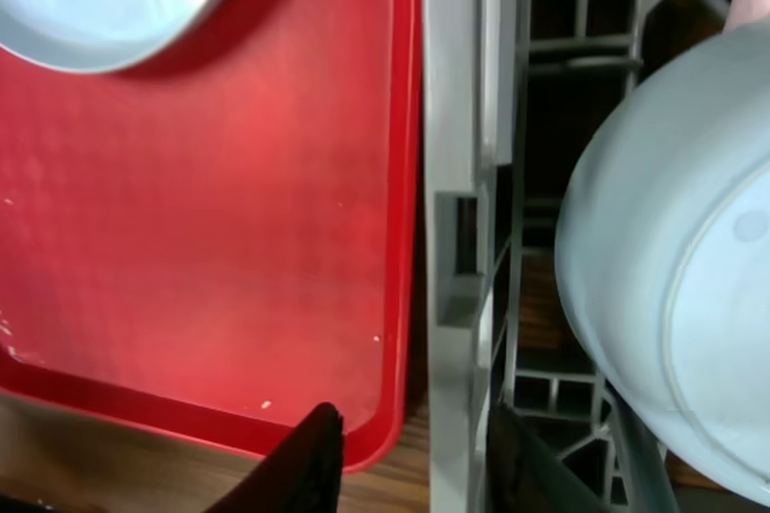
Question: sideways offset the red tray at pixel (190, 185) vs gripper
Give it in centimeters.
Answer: 10.7 cm to the left

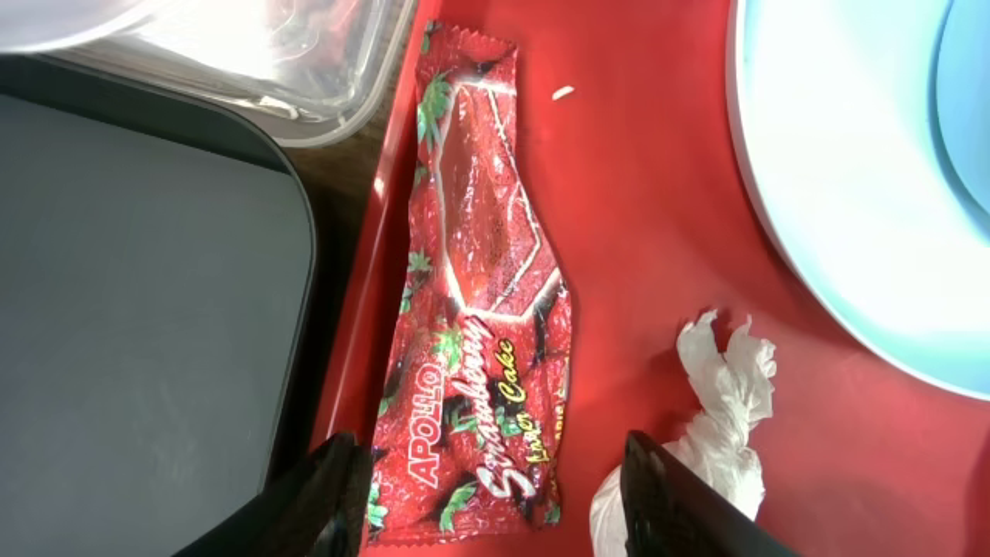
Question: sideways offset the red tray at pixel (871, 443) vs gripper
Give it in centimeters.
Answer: 11.5 cm to the right

